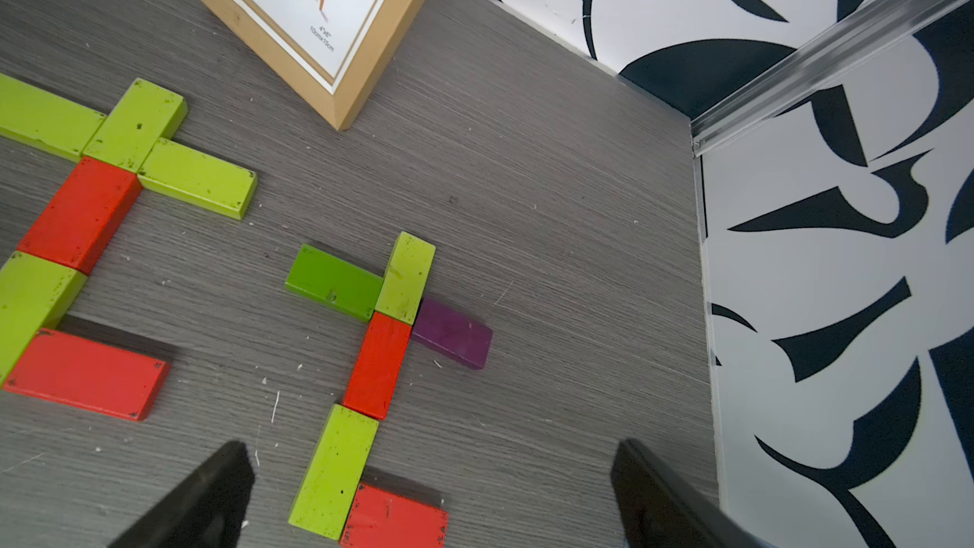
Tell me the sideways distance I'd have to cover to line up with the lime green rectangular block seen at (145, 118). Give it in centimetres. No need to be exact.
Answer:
It comes to 19 cm to the left.
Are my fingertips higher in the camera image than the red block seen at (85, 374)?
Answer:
No.
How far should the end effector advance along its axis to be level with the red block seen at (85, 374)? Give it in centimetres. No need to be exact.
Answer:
Still 8 cm.
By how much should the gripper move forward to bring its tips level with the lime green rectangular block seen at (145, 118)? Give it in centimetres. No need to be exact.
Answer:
18 cm ahead.
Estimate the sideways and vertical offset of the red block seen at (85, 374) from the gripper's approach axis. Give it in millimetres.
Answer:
To line the gripper up with the red block seen at (85, 374) in its own frame, it should move 182 mm to the left and 54 mm down.
